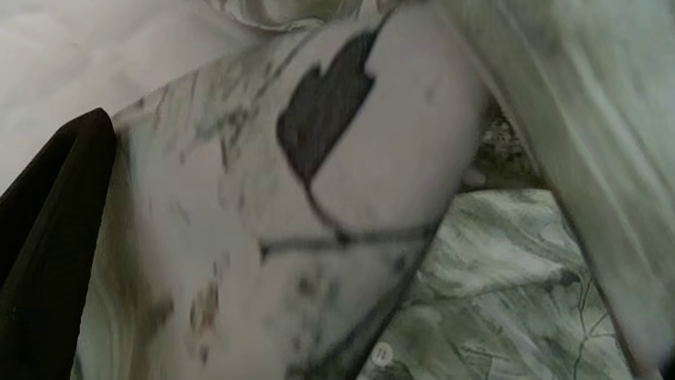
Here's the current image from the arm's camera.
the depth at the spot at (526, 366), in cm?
33.3 centimeters
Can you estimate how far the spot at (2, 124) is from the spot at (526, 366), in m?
0.334 meters
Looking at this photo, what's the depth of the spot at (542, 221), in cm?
35.3 centimeters
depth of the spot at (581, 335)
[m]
0.345 meters
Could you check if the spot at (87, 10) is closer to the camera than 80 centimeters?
yes
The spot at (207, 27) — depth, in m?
0.390 meters
